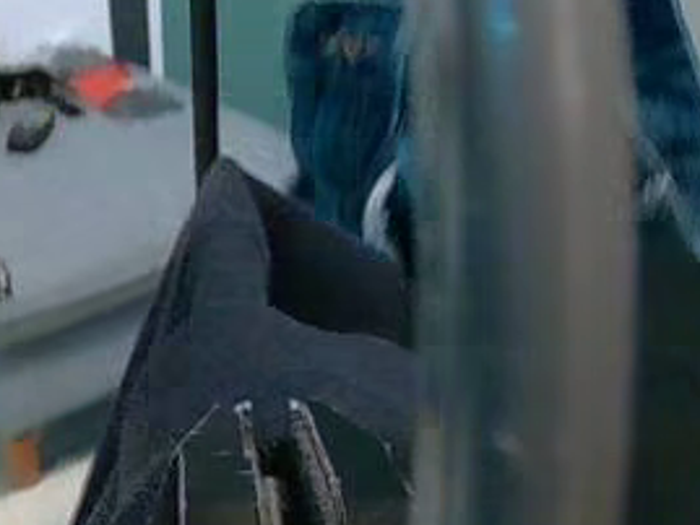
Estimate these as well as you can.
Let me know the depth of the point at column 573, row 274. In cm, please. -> About 6.0 centimetres.
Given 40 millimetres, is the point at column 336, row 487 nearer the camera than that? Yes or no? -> No.
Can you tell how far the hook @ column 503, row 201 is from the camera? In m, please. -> About 0.060 metres.
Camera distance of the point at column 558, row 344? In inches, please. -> About 2.4 inches.
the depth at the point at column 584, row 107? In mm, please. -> About 60 millimetres.
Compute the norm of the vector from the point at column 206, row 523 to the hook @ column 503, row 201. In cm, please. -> About 3.3 centimetres.
